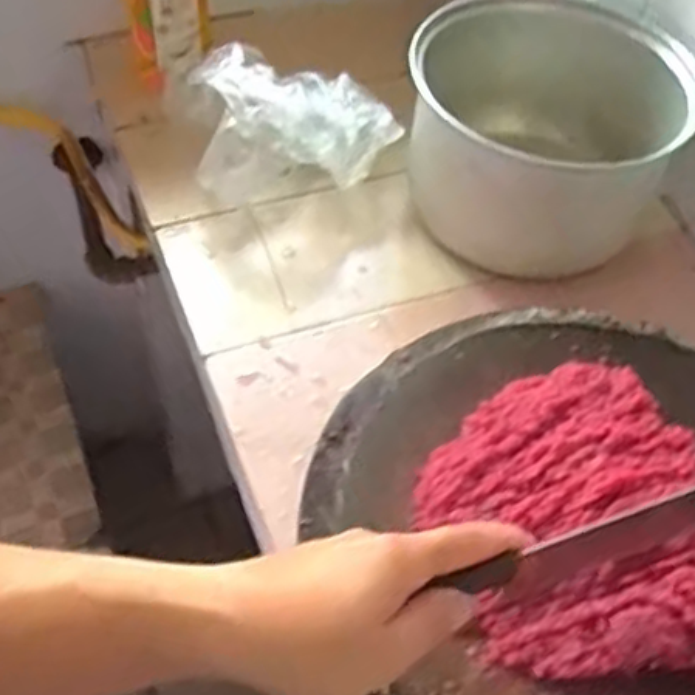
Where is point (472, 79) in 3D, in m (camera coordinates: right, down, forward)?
(0.118, -0.254, 0.853)

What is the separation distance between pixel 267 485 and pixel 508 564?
9.93 inches

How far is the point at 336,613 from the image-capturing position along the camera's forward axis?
1.259 feet

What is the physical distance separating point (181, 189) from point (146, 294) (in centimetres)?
52.2

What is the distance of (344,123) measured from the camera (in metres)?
0.774

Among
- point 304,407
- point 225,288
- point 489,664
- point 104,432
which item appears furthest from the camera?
point 104,432

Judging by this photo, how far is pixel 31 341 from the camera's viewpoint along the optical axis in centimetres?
118.4

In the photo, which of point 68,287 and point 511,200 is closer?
point 511,200

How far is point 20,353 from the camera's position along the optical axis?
1.145 metres

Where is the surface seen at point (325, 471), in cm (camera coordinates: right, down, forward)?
(-1.4, 8.1, 59.5)

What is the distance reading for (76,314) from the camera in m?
1.298

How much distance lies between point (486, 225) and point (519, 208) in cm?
3.4

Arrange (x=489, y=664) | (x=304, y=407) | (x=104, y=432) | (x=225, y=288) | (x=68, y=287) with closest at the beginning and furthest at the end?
1. (x=489, y=664)
2. (x=304, y=407)
3. (x=225, y=288)
4. (x=68, y=287)
5. (x=104, y=432)

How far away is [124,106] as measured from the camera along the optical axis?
1077 millimetres

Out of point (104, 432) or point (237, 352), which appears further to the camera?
point (104, 432)

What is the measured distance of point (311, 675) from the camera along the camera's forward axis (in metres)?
0.387

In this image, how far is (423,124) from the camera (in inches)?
29.98

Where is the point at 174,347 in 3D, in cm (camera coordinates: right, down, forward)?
(-26.7, -0.1, 139.0)

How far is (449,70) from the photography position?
84.8 centimetres

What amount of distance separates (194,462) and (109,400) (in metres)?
0.192

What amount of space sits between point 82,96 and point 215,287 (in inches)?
15.36

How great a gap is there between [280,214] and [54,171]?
1.325 ft

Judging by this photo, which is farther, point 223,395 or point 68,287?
point 68,287
